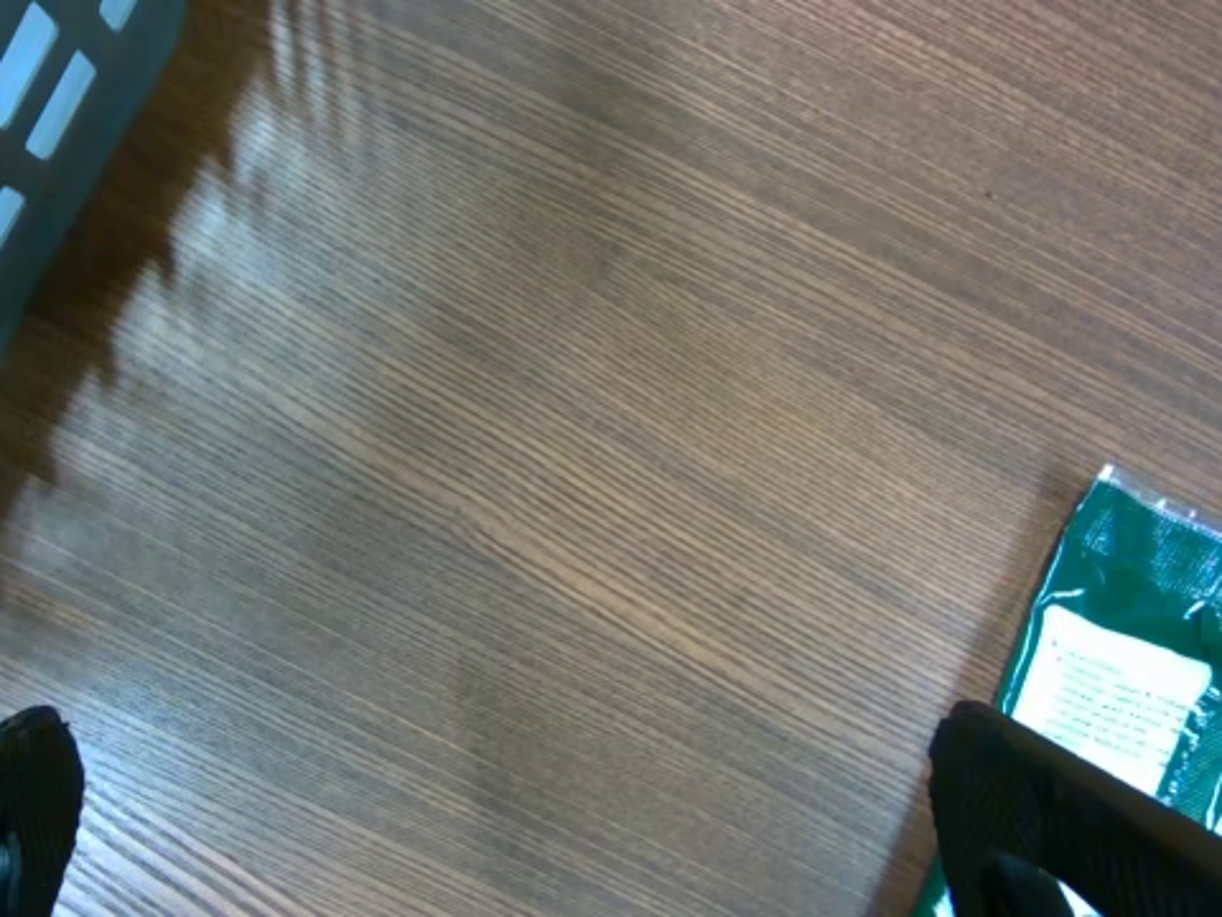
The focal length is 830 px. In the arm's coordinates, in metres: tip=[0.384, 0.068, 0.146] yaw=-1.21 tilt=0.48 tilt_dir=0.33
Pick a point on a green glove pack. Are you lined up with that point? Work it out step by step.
Green glove pack: at (1162, 678)
Spot straight below the gripper: (501, 582)
Offset right in the image ≈ 0.201 m
Offset up in the image ≈ -0.027 m
Image right, in the arm's axes = (cos(yaw), sin(yaw)) = (cos(-1.21), sin(-1.21)) = (0.353, -0.936)
Image up, in the arm's axes = (-sin(yaw), cos(yaw)) = (0.936, 0.353)
Move = offset right × image right + offset up × image up = 0.201 × (0.353, -0.936) + (-0.027) × (0.936, 0.353) = (0.046, -0.198) m
Target = tip + move = (0.384, 0.068) + (0.046, -0.198) = (0.430, -0.130) m
Length of the move = √(0.046² + (-0.198)²) = 0.203 m
Lined up (within 0.02 m)? 0.203 ≥ 0.02, so no
